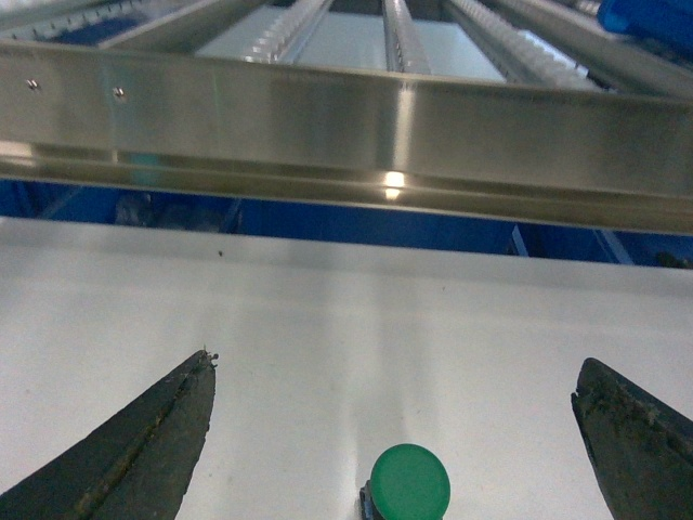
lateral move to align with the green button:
right by 1.6 centimetres
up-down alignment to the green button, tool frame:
down by 11.6 centimetres
